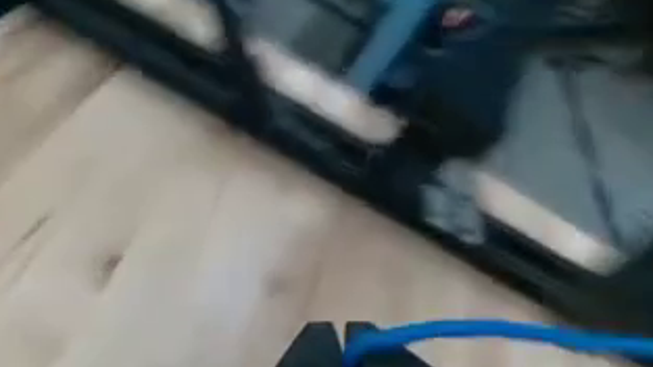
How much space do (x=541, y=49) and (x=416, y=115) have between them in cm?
10.8

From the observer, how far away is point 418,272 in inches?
22.22

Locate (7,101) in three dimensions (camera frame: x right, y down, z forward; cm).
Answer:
(-22.3, -5.8, 45.9)

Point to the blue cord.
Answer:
(547, 336)

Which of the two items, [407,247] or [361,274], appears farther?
[407,247]

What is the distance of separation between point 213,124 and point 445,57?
0.19m

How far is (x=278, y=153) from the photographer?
58.4 cm

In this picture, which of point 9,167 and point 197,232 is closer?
point 9,167

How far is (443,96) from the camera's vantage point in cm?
54.7

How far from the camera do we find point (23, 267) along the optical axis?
370mm

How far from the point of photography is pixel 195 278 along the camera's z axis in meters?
0.43

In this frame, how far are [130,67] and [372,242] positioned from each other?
24.9 centimetres

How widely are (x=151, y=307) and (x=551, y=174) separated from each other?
2.74 m

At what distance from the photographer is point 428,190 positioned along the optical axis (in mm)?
615

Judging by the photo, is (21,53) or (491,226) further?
(491,226)

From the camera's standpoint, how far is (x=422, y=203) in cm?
60.4

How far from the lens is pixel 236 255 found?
1.531 feet

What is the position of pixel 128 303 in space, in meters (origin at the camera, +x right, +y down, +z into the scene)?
(-0.119, 0.072, 0.390)
